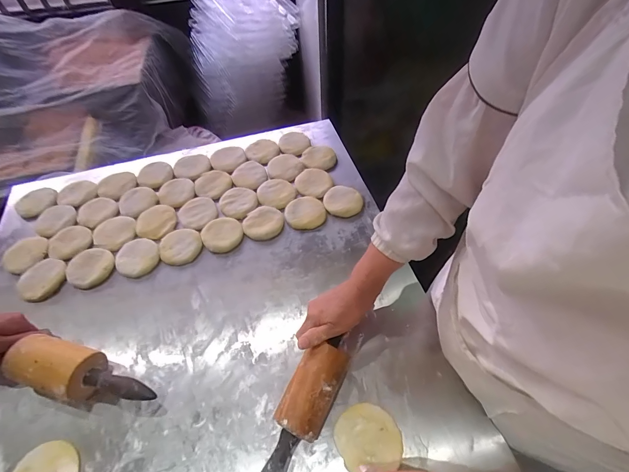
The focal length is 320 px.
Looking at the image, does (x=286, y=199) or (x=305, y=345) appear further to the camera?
(x=286, y=199)

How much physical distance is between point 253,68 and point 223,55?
101 millimetres

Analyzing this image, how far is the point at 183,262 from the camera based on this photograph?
0.623 meters

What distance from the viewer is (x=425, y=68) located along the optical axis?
3.419 ft

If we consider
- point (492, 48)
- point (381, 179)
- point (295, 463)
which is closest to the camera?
point (492, 48)

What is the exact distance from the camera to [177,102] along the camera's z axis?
44.89 inches

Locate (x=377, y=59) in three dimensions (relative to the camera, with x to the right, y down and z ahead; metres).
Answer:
(0.198, -0.552, 0.998)

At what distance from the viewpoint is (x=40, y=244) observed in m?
0.650

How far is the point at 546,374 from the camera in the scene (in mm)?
255

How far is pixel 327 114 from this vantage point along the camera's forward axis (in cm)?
104.3

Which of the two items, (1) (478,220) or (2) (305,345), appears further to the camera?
(2) (305,345)

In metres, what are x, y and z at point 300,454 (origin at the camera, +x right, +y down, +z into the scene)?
(-0.018, 0.297, 0.433)

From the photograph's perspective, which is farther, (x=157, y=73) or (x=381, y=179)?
(x=381, y=179)

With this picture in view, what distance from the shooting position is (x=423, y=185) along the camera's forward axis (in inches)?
14.87

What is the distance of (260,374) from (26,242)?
1.836ft

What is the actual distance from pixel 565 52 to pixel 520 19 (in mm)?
53

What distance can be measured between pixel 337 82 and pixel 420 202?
717 millimetres

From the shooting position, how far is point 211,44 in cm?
102.7

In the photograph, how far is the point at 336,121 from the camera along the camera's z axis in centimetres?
108.7

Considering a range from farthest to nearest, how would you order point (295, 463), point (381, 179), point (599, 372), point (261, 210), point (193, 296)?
1. point (381, 179)
2. point (261, 210)
3. point (193, 296)
4. point (295, 463)
5. point (599, 372)

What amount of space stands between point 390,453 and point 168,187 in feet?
2.174

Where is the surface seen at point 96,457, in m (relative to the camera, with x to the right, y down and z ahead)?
(-0.303, 0.308, 0.445)

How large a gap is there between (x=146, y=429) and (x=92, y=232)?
42.2 centimetres
